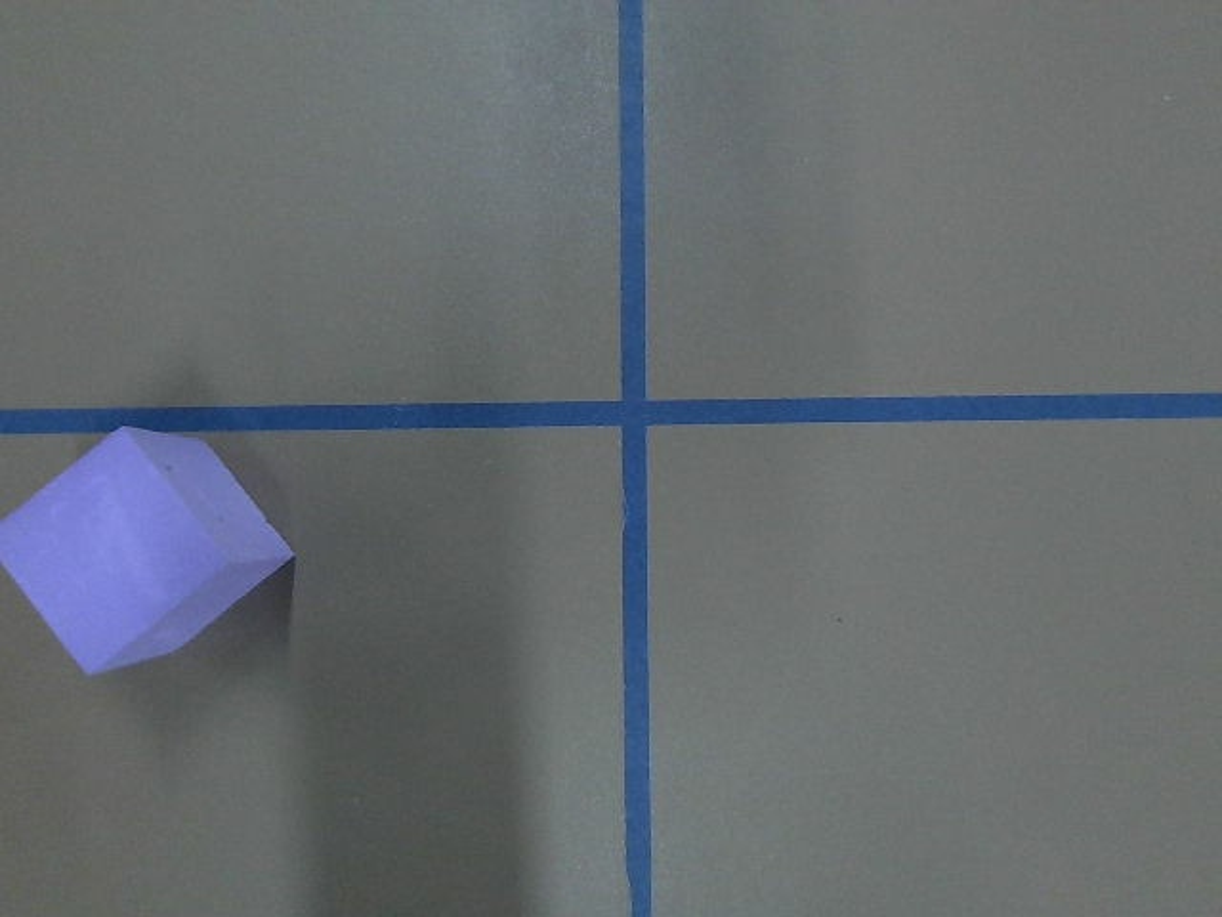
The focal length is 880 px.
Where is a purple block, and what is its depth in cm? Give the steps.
Position in the image: (142, 543)
Edges: (45, 620), (229, 473)
Size in pixels = sqrt((229 - 45)^2 + (620 - 473)^2) = 236 px
Real size: about 8.1 cm
Depth = focal length * real size / size in pixels = 880 * 8.1 / 236 = 30.2 cm
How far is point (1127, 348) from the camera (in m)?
0.358
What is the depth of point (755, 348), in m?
0.359
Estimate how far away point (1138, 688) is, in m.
0.353
